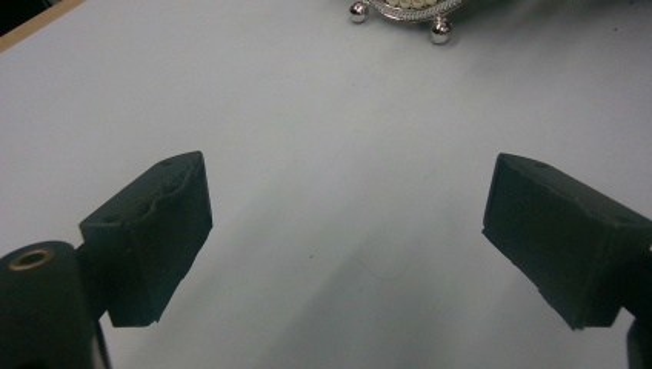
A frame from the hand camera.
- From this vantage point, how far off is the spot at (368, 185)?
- Around 15.1 cm
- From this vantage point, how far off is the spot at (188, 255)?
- Around 8.4 cm
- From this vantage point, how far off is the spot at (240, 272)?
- Around 14.0 cm
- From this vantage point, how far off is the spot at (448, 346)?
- Around 11.2 cm
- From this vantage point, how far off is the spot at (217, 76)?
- Around 21.6 cm
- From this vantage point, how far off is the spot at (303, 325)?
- Around 12.4 cm
